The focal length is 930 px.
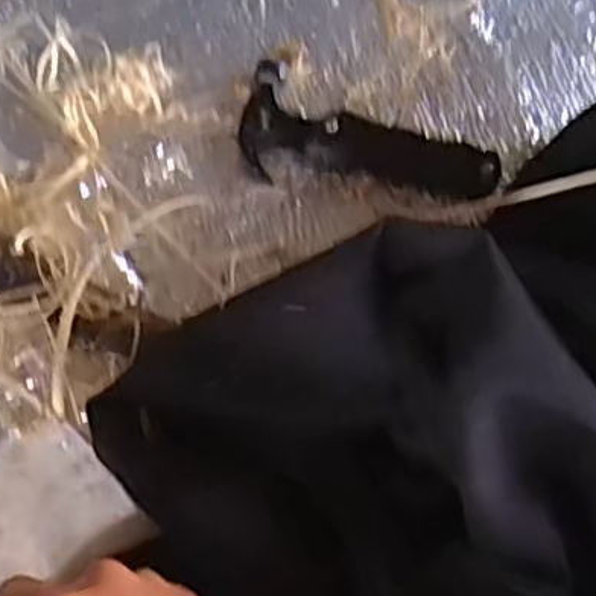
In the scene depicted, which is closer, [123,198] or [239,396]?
[239,396]

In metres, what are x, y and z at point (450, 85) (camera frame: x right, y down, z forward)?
(0.097, -0.135, 0.599)

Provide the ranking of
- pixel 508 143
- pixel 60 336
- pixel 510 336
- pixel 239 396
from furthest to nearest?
pixel 508 143, pixel 60 336, pixel 239 396, pixel 510 336

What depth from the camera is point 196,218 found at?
569mm

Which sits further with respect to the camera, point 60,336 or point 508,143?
point 508,143

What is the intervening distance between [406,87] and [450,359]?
24.0cm

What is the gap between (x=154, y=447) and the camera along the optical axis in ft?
1.649

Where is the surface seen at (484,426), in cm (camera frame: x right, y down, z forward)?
(8.1, 5.6, 41.1)

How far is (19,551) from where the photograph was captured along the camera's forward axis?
0.529 meters

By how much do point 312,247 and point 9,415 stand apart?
0.675 ft

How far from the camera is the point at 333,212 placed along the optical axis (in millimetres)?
579

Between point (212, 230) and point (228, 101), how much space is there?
0.268ft

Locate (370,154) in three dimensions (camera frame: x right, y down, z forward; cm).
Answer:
(4.5, -8.9, 58.2)

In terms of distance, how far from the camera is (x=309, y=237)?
57.1cm

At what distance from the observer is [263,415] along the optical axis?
0.483 metres

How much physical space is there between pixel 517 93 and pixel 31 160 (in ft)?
1.017

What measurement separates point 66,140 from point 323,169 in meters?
0.160

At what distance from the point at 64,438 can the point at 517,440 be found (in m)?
0.267

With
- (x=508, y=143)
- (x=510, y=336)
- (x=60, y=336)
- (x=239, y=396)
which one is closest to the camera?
(x=510, y=336)

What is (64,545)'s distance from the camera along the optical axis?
524 mm

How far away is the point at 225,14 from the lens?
605 mm

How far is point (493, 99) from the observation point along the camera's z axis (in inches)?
23.62

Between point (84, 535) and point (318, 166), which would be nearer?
point (84, 535)
